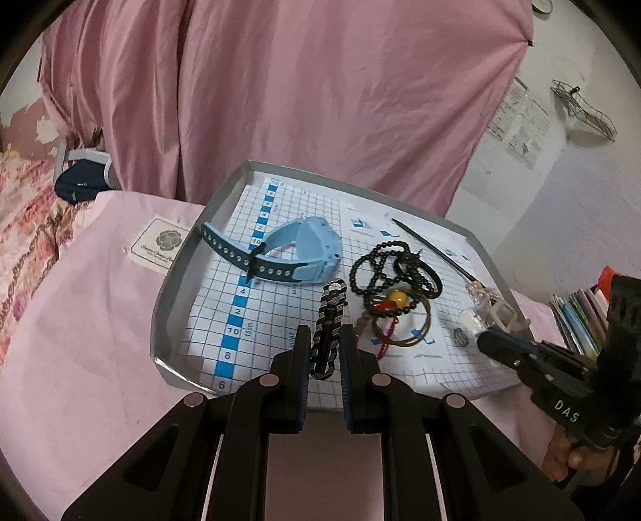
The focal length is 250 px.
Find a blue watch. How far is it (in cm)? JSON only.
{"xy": [317, 243], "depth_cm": 17.3}
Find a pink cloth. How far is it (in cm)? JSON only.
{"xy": [383, 96], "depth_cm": 51.8}
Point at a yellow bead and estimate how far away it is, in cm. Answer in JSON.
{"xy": [399, 297], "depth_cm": 19.1}
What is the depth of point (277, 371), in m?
0.086
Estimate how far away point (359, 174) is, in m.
0.697
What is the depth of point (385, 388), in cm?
7.3
